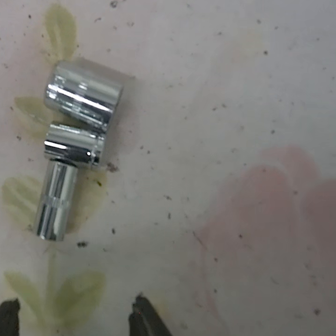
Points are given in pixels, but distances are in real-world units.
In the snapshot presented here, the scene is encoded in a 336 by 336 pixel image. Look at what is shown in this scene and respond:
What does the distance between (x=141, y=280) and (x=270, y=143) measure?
0.216 feet

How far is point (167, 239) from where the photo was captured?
0.122 m

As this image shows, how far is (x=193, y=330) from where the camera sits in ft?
0.403

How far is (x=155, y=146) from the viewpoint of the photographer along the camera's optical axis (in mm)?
123

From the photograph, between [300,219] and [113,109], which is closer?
[113,109]

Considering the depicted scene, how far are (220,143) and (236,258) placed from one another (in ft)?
0.126

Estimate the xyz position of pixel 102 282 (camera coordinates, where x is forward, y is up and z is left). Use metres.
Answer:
(0.117, -0.039, 0.024)

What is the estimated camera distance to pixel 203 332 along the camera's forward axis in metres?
0.123

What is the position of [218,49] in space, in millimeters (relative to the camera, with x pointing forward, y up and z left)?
(128, 42, -18)

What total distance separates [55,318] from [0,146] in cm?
6.4

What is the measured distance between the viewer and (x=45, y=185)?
0.109m

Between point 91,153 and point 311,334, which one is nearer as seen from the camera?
point 91,153

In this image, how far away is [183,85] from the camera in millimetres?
125

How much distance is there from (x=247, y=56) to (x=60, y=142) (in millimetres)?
77

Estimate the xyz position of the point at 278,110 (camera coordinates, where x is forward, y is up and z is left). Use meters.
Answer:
(0.131, 0.021, -0.038)

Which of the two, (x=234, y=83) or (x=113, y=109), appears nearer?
(x=113, y=109)

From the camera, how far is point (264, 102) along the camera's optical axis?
0.428ft

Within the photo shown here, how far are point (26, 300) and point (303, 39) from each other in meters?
0.138

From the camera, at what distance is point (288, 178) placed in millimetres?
131

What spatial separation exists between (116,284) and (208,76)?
0.262 feet

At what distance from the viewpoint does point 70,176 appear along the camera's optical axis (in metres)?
0.109
